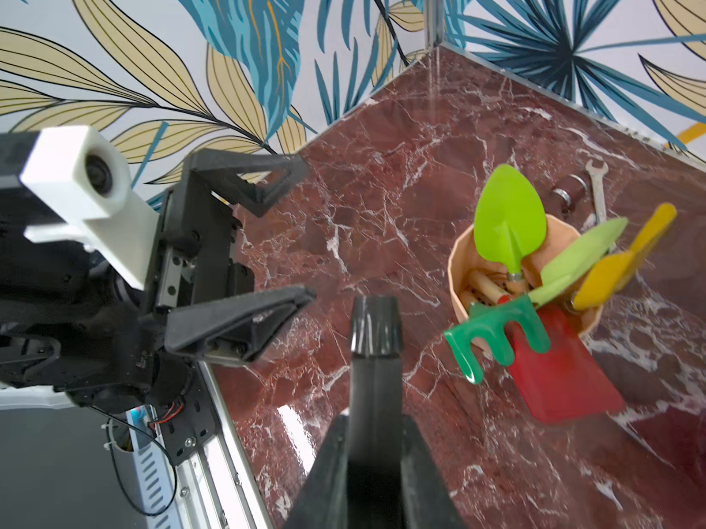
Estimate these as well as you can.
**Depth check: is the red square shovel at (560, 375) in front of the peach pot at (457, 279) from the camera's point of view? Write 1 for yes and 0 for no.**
1

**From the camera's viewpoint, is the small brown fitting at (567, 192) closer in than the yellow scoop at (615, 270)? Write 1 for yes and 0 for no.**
0

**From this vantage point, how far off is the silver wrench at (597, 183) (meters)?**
0.411 m

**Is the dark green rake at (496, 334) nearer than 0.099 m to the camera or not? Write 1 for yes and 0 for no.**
0

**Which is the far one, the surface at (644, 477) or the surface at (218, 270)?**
The surface at (644, 477)

